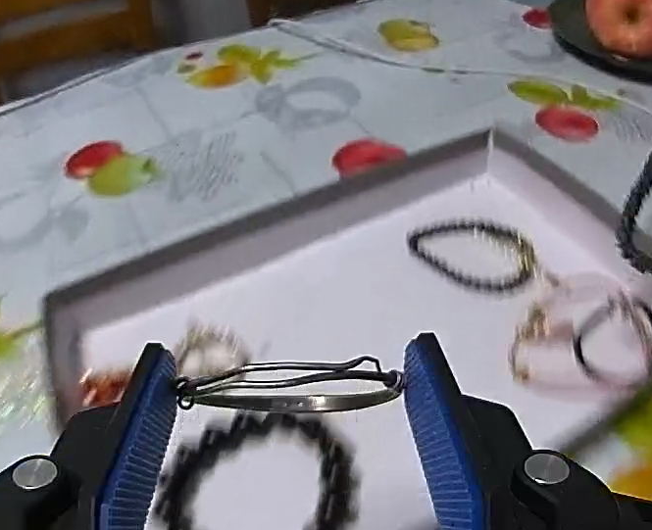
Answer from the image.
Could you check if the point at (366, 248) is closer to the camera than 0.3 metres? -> No.
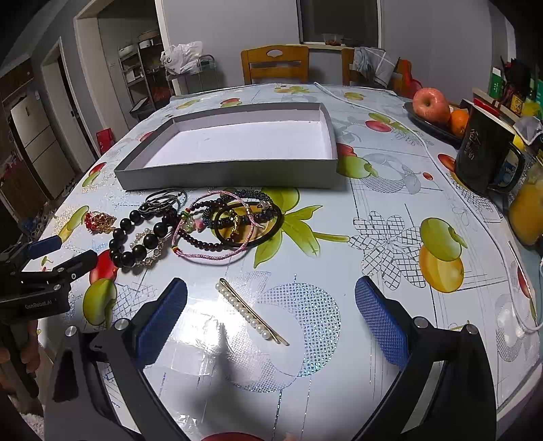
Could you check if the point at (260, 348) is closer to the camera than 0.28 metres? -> Yes.
